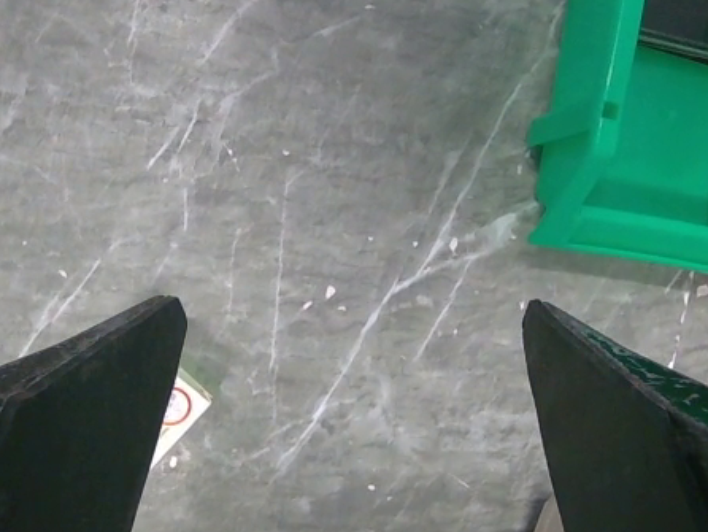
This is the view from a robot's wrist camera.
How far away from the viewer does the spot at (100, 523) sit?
4.5 in
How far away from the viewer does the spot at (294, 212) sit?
12.1 in
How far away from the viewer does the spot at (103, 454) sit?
4.5 in
